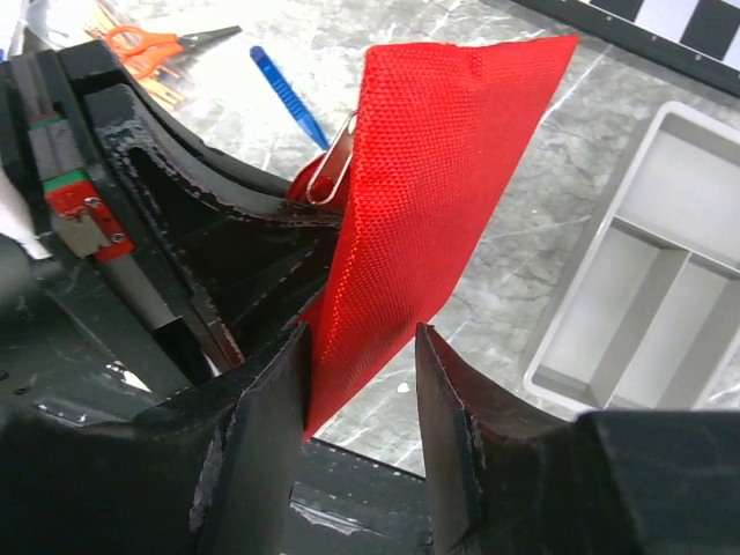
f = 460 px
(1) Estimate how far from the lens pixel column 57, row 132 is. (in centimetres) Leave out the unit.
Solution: 9.6
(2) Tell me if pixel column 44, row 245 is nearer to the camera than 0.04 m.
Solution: No
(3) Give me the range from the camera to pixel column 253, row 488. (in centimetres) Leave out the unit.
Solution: 8.3
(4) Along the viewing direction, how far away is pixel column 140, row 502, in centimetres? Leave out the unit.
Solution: 5.1
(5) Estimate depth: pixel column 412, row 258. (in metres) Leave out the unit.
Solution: 0.144
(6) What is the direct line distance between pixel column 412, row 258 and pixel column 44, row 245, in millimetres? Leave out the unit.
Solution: 95
